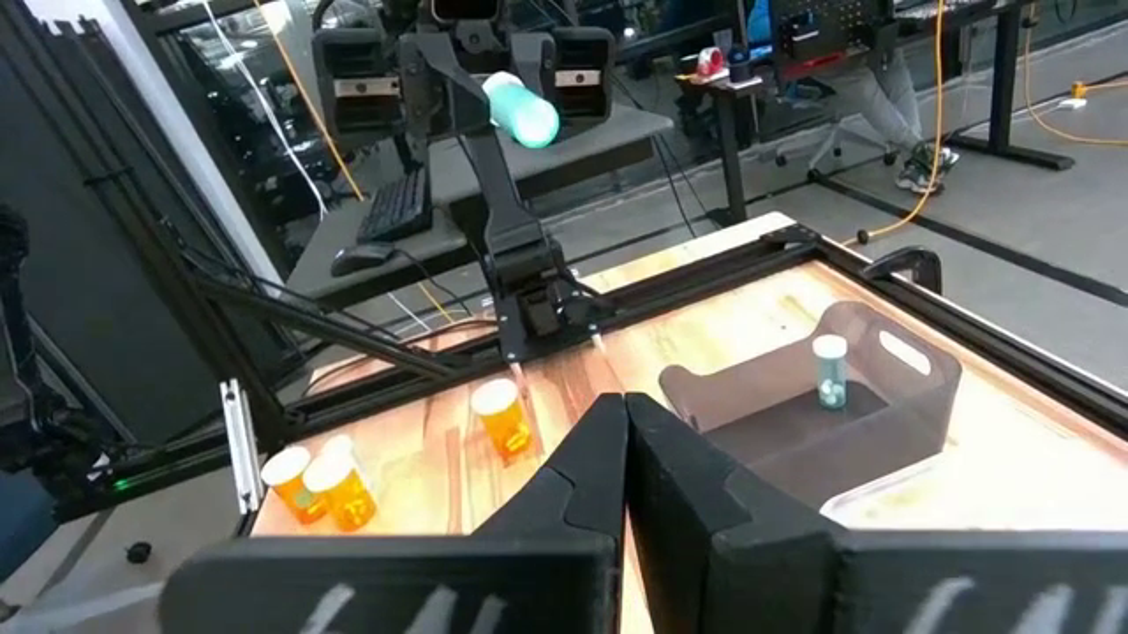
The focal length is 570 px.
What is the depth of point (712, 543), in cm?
5.7
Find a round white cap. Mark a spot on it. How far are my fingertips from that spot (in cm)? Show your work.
Where the fingertips would meet: at (633, 412), depth ≈ 10.9 cm
Round white cap: at (284, 467), depth ≈ 54.7 cm
Ahead = object depth - fingertip depth = 54.7 - 10.9 = 43.8 cm
Right of the fingertips ≈ -29.3 cm
Down from the fingertips ≈ 12.8 cm
Straight-line distance = √(ahead² + right² + down²) = √(43.8² + (-29.3)² + 12.8²) = 54.2 cm
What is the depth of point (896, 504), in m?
0.41
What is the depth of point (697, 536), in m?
0.06
